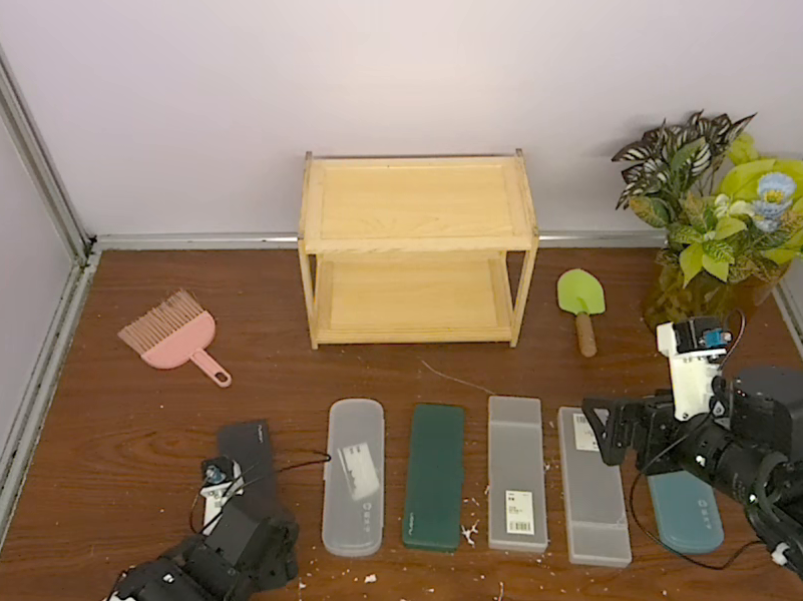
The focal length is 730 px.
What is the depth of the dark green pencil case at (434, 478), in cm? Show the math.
Endpoints: (432, 552), (436, 405)
Actual size ≈ 19.9 cm
Size in the image = √((436 - 432)² + (552 - 405)²) = 147 px
Depth = focal length × actual size / size in the image = 730 × 19.9 / 147 = 98.8 cm
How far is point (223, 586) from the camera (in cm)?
64.4
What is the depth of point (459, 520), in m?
0.899
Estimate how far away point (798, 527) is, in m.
0.525
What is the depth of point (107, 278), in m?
1.203
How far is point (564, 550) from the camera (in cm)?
88.8
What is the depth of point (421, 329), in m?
1.093
